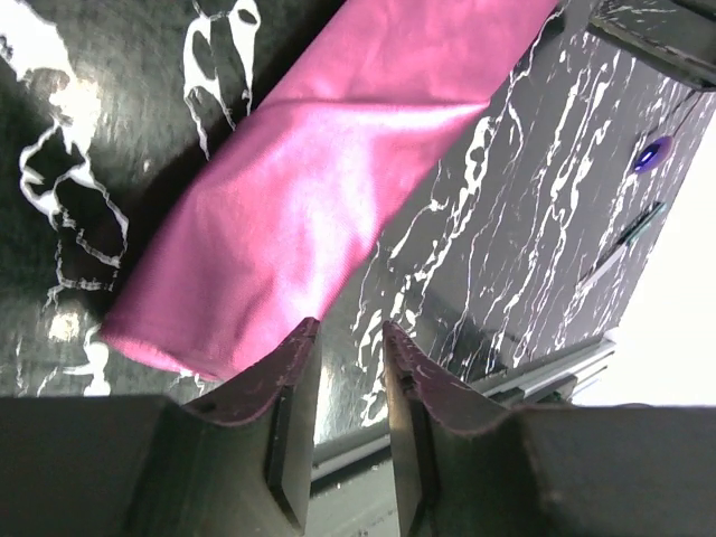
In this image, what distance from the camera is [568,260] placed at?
0.433m

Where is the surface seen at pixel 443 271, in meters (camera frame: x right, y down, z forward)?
(0.054, -0.001, 0.279)

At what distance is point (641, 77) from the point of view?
385 millimetres

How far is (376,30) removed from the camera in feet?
0.505

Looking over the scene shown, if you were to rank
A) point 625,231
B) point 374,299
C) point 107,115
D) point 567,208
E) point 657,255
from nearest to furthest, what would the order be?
point 107,115 → point 374,299 → point 567,208 → point 625,231 → point 657,255

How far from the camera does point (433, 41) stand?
0.175 meters

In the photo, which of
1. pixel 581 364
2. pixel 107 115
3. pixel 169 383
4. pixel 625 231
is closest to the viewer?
pixel 107 115

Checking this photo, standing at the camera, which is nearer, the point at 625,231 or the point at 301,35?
the point at 301,35

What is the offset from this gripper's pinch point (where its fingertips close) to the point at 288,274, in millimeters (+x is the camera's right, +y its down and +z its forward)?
(-24, -19, 7)

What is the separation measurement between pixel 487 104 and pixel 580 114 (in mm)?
165

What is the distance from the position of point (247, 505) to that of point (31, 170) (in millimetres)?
109

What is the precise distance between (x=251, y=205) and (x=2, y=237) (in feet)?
0.223

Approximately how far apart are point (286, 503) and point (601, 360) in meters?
0.763

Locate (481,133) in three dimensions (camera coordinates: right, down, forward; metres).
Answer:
(0.071, -0.080, 0.251)

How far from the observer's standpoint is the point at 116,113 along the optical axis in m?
0.125

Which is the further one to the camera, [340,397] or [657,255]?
[657,255]

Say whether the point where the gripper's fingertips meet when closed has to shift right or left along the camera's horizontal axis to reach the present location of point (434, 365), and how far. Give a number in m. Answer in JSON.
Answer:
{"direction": "right", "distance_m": 0.020}

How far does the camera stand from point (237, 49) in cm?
14.2

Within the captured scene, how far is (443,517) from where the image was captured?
69 millimetres

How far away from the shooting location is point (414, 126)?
17.3 cm

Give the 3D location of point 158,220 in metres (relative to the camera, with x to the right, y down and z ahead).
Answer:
(-0.067, -0.017, 0.145)

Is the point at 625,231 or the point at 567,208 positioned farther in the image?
the point at 625,231

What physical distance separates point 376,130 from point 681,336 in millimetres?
757

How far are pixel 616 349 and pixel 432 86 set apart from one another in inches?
29.69

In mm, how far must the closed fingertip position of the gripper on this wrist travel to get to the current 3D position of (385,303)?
101

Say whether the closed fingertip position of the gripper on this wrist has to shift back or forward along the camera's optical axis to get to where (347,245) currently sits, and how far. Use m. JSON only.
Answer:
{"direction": "forward", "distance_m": 0.022}

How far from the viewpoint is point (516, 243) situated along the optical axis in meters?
0.336
